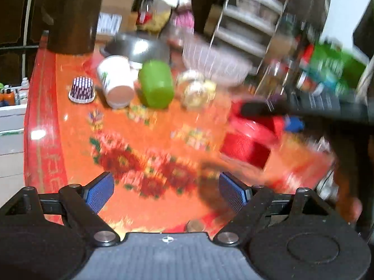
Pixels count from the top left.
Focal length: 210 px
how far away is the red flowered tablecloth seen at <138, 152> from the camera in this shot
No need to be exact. Approx. 29 cm
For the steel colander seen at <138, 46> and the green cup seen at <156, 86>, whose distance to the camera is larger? The steel colander
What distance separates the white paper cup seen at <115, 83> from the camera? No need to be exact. Approx. 33 cm
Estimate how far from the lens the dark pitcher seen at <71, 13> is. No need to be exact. Approx. 46 cm
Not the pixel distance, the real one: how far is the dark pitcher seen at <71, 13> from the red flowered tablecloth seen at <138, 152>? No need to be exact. Approx. 44 cm
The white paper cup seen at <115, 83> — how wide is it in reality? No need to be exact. Approx. 6 cm
